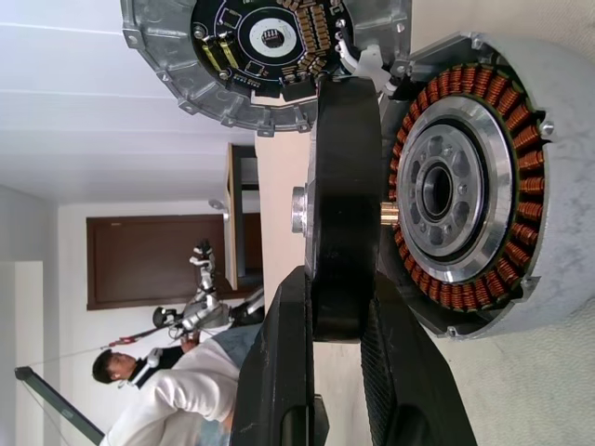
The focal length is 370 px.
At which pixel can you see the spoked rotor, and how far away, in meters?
(345, 200), 0.076 meters

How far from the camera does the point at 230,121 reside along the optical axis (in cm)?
14.6

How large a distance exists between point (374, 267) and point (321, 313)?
1.6 cm

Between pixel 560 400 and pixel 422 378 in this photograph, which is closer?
pixel 422 378

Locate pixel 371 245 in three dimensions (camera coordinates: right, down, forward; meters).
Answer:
(0.016, 0.005, 0.077)

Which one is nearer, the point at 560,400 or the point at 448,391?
the point at 448,391

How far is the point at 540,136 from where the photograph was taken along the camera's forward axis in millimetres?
86

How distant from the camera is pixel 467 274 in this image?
4.32 inches

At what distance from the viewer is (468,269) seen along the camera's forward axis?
10.9 cm

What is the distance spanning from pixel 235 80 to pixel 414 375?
11.5cm

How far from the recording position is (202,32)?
11.7 centimetres

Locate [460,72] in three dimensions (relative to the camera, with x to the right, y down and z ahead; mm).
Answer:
(50, -45, 110)

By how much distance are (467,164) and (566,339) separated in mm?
56

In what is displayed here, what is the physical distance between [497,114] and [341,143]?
51mm

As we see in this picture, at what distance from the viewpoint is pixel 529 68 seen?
0.274ft

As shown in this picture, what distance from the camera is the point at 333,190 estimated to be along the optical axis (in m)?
0.076

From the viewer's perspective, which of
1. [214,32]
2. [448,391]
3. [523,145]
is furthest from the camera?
[214,32]

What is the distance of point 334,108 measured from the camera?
83 millimetres

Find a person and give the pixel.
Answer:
(177, 395)
